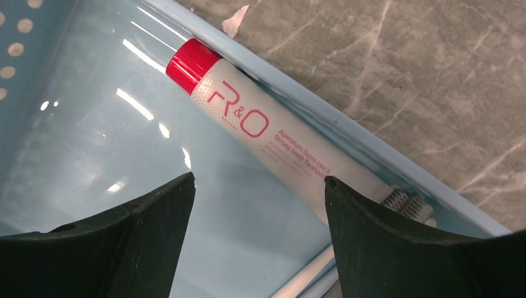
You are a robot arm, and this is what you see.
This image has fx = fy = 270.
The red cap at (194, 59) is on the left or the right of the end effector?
From what I can see, left.
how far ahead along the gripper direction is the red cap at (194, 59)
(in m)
It's 0.048m.
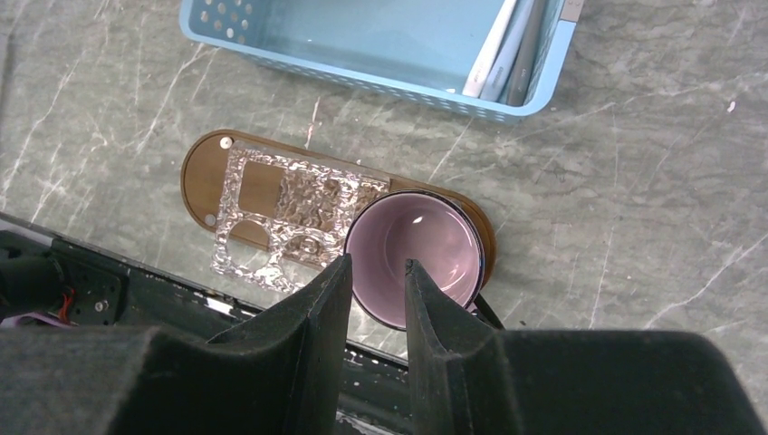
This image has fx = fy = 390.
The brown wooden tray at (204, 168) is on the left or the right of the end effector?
From what I can see, left.
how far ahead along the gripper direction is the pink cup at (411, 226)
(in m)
It's 0.118m.
